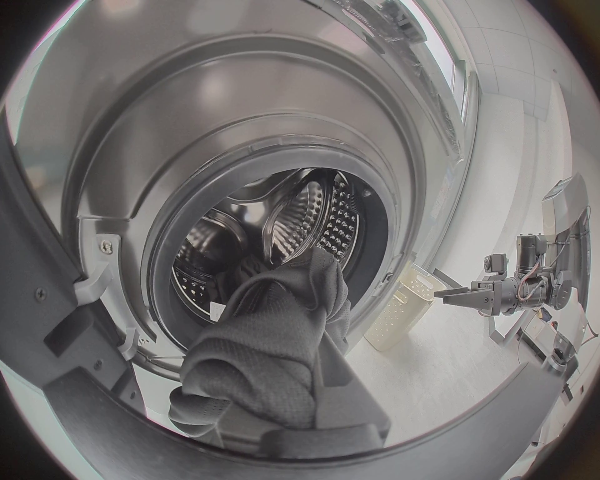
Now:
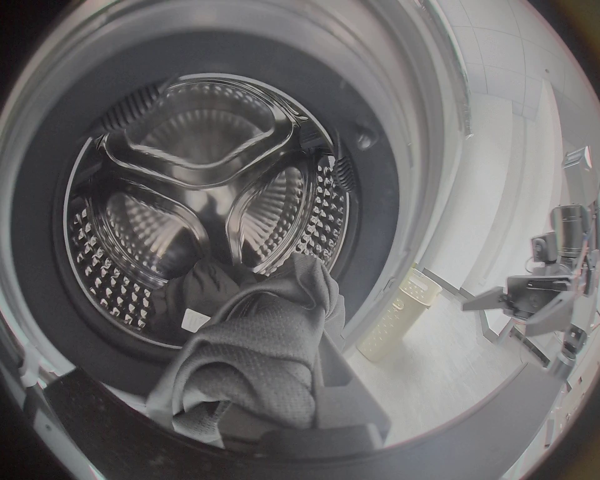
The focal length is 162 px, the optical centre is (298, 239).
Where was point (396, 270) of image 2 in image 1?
[392, 267]
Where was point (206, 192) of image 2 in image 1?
[248, 205]
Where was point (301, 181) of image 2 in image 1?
[320, 192]
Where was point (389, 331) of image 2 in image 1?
[395, 323]
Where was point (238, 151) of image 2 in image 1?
[273, 174]
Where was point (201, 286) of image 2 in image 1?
[248, 277]
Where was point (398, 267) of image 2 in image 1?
[394, 266]
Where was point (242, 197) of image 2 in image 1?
[275, 208]
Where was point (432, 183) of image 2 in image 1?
[417, 208]
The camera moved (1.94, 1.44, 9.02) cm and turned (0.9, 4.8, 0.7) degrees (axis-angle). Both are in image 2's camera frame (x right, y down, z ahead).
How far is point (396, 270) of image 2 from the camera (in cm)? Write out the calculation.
Same point in image 1: (392, 267)
Lens distortion: too large to triangulate
Depth ≈ 19.6 cm
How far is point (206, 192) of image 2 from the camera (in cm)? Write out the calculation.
Same point in image 1: (248, 205)
Lens distortion: too large to triangulate
Depth ≈ 27.8 cm
